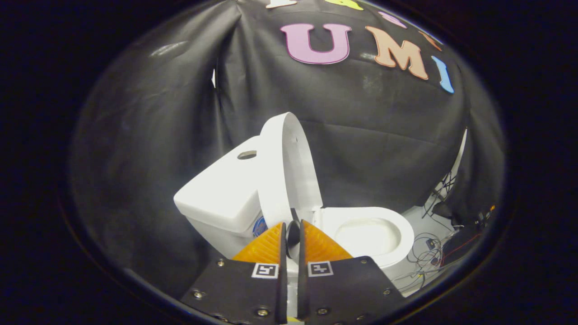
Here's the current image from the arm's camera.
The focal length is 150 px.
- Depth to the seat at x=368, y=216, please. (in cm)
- 51.0 cm.
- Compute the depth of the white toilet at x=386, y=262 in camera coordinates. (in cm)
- 30.2 cm.
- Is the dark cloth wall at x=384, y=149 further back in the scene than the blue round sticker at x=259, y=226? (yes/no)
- Yes.
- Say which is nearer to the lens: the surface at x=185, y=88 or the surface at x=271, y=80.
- The surface at x=185, y=88.
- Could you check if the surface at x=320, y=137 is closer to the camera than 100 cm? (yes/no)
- Yes.
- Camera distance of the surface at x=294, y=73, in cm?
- 52.9 cm.
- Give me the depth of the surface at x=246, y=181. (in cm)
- 23.0 cm.
